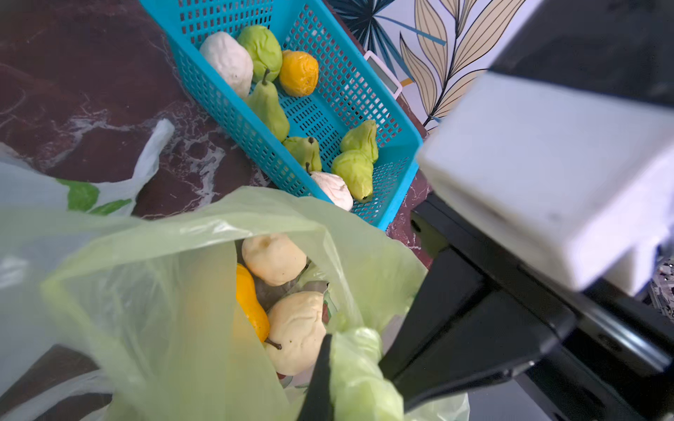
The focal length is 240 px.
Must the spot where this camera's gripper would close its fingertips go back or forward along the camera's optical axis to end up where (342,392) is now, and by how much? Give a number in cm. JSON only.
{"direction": "back", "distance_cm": 3.0}

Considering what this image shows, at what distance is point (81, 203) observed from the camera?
0.171 metres

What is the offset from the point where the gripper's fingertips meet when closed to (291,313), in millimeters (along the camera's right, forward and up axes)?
(-47, 150, -51)

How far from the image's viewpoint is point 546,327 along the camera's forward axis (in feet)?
0.251

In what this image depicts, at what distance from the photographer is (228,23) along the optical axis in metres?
0.329

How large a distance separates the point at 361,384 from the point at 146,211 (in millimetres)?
291

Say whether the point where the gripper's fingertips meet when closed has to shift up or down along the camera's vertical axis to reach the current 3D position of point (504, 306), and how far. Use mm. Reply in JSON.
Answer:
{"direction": "up", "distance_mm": 18}

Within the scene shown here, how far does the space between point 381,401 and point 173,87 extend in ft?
1.303

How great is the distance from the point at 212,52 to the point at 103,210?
212 millimetres

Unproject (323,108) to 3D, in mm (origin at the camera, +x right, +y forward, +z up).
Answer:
(-26, 464, 185)

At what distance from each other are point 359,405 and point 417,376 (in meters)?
0.039

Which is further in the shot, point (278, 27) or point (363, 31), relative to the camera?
point (363, 31)

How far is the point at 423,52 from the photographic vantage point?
0.607m

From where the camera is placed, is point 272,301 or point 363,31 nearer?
point 272,301

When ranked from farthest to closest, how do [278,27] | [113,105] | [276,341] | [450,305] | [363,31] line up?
[363,31] > [278,27] > [113,105] > [276,341] > [450,305]

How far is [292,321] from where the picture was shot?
24.1 cm

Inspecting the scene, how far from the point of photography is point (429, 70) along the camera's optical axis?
627 mm

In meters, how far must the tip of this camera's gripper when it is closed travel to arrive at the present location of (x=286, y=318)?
0.167

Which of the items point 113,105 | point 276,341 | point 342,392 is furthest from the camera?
point 113,105

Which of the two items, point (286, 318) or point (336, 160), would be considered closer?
point (286, 318)

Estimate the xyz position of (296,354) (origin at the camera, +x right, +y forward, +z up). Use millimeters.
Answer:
(-39, 233, -134)

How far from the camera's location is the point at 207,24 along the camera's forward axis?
30.2 centimetres

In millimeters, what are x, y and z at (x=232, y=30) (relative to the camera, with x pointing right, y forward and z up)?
(-150, 341, 243)

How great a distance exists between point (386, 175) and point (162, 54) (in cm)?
36.5

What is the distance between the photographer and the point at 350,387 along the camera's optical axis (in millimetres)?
67

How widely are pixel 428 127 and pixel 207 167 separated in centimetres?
64.4

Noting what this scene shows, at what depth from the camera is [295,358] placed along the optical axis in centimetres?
23.3
